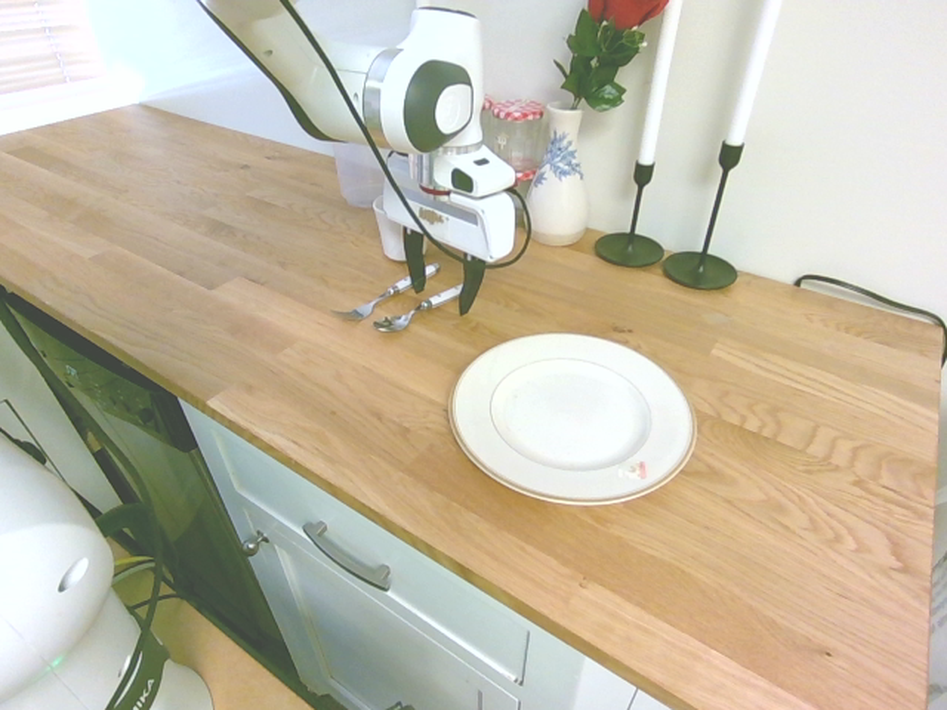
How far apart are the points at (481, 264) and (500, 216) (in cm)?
8.5
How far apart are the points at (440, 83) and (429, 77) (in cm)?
1.1
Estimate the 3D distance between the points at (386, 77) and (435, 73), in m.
0.045
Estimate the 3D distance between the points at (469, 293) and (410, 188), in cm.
15.1
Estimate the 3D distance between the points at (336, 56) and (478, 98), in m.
0.155
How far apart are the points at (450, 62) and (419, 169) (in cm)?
13.3
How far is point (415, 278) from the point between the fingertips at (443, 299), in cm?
4.9
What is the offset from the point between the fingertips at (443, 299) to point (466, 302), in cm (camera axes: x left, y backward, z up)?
-3.3, 4.5, -0.8
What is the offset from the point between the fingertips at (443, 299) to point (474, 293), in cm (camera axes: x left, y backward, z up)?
-4.3, 4.4, 0.4
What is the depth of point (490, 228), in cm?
65.7
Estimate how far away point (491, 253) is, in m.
0.677
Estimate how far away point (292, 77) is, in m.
0.542
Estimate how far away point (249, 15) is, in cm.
40.0
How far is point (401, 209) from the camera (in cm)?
75.5
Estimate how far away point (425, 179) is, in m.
0.668
